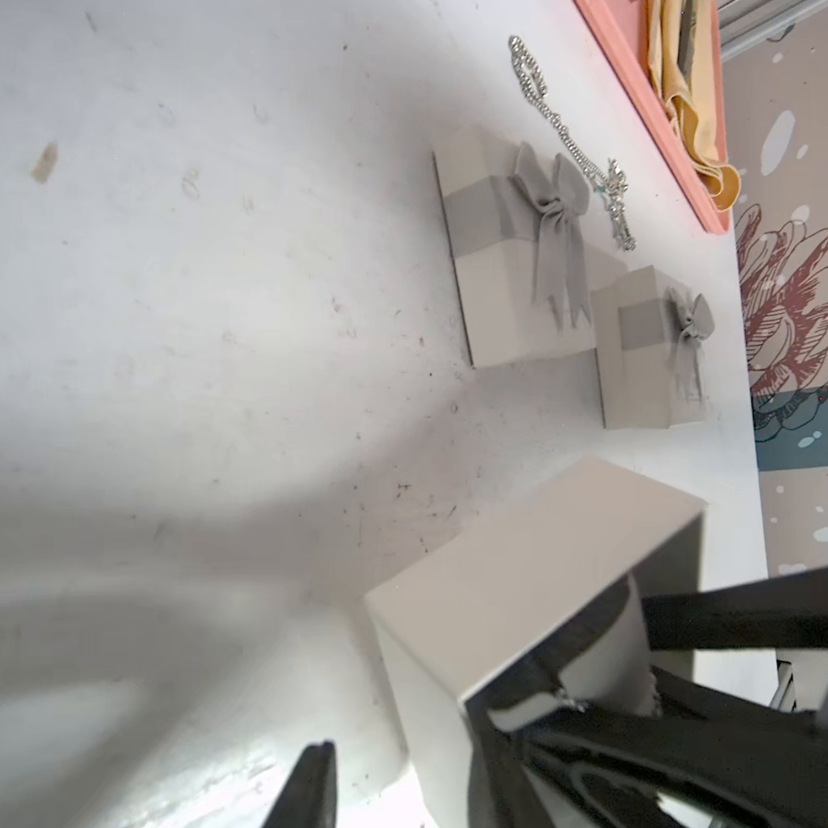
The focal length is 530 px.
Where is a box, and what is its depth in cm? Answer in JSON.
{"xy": [655, 326], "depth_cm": 25.8}
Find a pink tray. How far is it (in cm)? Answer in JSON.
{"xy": [624, 31], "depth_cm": 35.1}
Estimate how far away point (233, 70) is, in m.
0.128
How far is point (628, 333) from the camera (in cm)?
26.7
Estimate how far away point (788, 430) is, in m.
0.633
